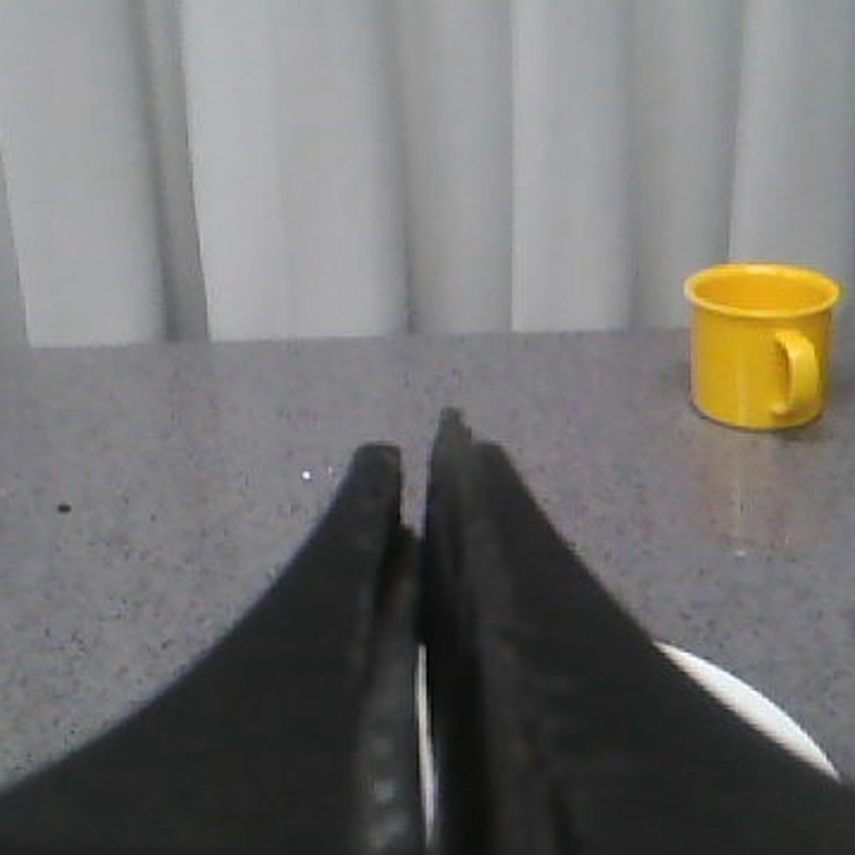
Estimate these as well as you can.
- the yellow mug depth from viewpoint: 59cm
- the yellow mug_width: 7cm
